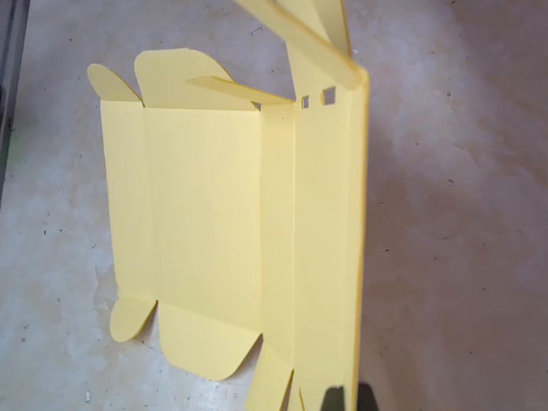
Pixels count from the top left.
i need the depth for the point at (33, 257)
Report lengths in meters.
0.383 meters

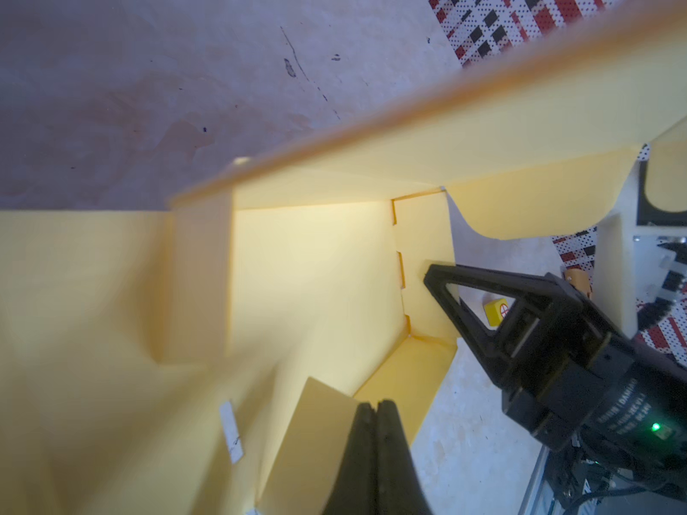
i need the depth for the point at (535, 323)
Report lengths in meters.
0.156 meters

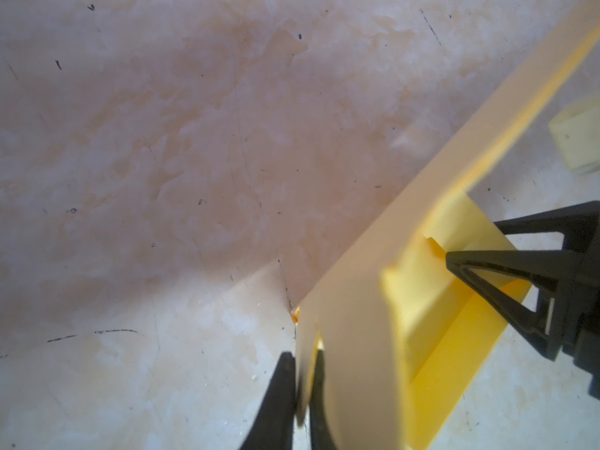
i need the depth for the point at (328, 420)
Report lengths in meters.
0.064 meters

